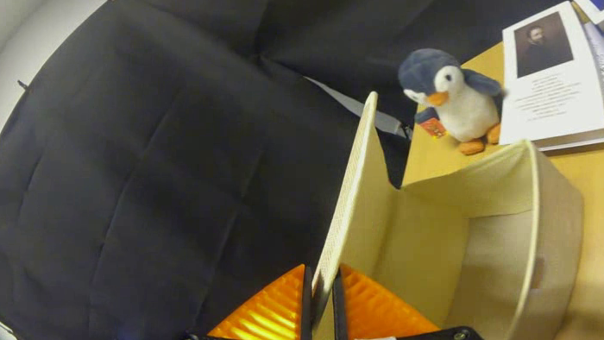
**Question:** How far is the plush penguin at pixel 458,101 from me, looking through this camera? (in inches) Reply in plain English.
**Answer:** About 15.3 inches from the camera.

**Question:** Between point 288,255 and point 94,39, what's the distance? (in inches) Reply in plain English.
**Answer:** About 49.5 inches, straight-line.

